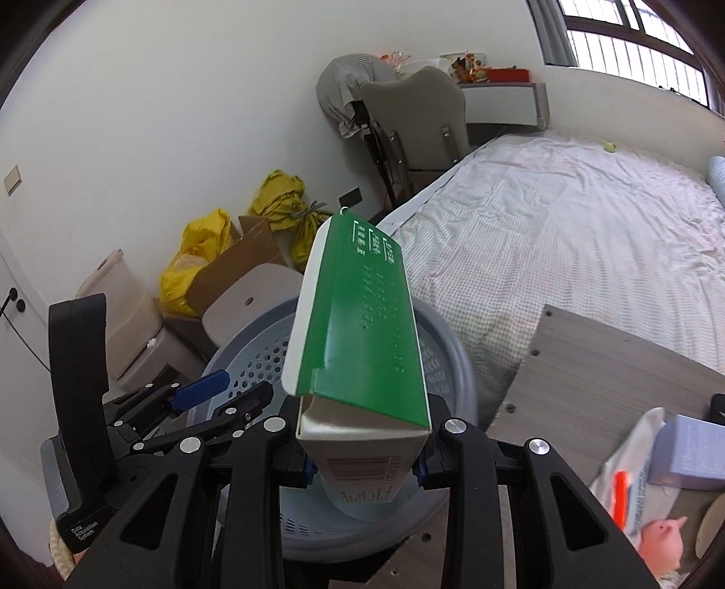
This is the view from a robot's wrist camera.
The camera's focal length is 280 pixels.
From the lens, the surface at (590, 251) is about 0.37 meters away.
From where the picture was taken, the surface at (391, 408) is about 0.06 meters away.
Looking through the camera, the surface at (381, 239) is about 0.10 meters away.
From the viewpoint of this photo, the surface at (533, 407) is 0.17 meters away.
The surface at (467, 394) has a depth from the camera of 0.18 meters.
